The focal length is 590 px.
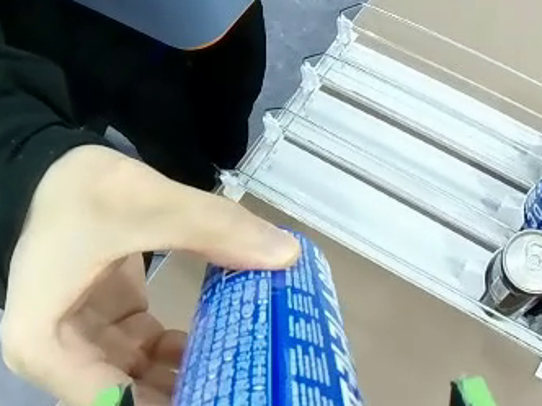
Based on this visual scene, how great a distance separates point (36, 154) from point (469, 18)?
581 millimetres

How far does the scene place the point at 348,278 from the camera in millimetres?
563

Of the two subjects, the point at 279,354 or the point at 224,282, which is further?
the point at 224,282

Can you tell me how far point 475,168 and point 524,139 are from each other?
0.216 feet

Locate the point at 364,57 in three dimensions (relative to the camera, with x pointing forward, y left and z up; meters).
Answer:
(0.645, -0.105, 0.165)

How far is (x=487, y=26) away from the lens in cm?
64.3

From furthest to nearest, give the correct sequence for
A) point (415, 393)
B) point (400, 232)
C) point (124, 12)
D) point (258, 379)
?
point (400, 232) > point (415, 393) > point (124, 12) > point (258, 379)

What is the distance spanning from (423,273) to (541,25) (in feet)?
1.135

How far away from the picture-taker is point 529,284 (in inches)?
16.33

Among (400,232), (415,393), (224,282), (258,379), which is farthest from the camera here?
(400,232)

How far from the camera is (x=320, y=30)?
5.895 feet

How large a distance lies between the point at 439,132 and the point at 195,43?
32.0 centimetres

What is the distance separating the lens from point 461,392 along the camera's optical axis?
0.126 m

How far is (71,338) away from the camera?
0.635 feet

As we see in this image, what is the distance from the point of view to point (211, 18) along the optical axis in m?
0.358

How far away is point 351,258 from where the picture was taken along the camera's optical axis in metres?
0.570

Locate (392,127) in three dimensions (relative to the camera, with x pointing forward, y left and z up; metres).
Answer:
(0.610, -0.128, 0.080)

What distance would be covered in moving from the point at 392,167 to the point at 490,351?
0.211 meters

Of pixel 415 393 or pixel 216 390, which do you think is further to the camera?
pixel 415 393

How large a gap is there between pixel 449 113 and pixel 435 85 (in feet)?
0.123

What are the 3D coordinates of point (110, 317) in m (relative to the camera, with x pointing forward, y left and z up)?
(0.237, 0.068, -0.048)

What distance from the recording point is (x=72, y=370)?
0.186 metres

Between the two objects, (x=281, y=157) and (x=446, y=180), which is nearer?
(x=446, y=180)
